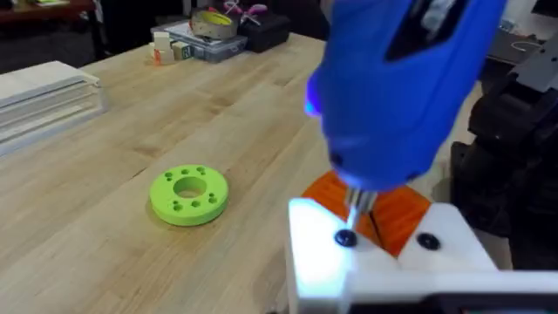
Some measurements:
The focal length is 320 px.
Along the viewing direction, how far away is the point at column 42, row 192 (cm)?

~36.4 cm

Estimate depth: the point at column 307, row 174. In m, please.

~0.447 m

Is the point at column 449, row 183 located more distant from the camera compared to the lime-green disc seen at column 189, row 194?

Yes

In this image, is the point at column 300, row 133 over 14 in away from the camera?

Yes

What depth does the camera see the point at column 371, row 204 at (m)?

~0.134 m

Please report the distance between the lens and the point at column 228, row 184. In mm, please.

~410 mm

